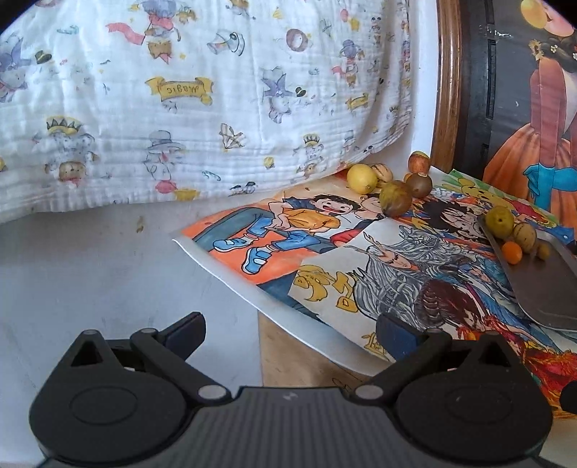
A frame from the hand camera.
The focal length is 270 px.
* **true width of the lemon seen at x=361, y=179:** 5.8 cm.
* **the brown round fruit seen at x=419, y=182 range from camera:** 45.5 cm.
